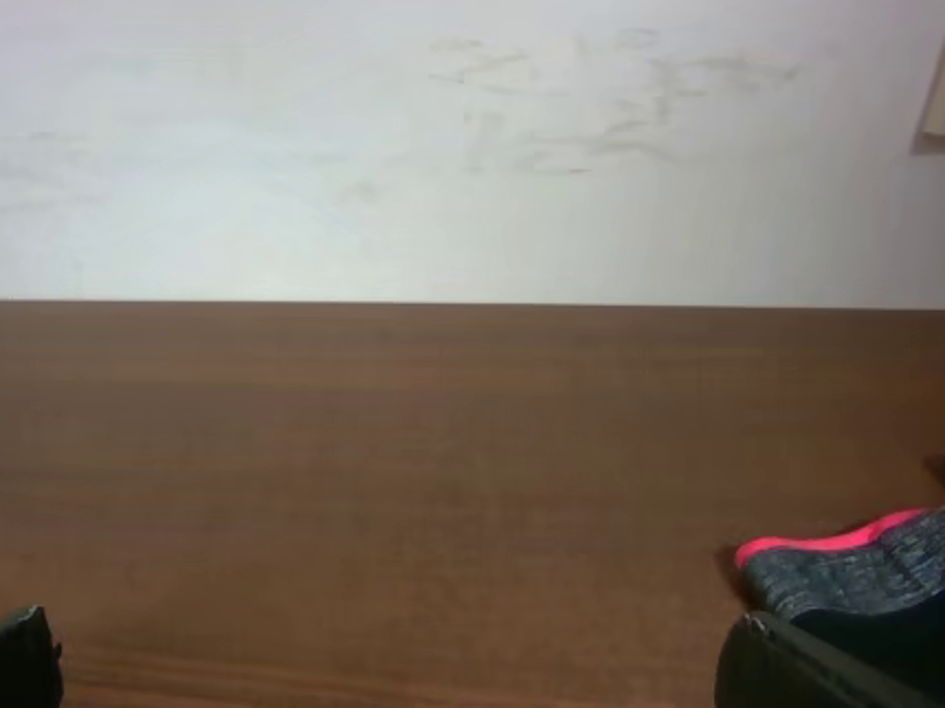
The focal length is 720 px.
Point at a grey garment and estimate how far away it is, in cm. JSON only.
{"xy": [880, 577], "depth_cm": 31.5}
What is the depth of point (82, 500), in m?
0.40
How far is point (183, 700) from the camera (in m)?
0.28
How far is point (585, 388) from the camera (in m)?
0.49
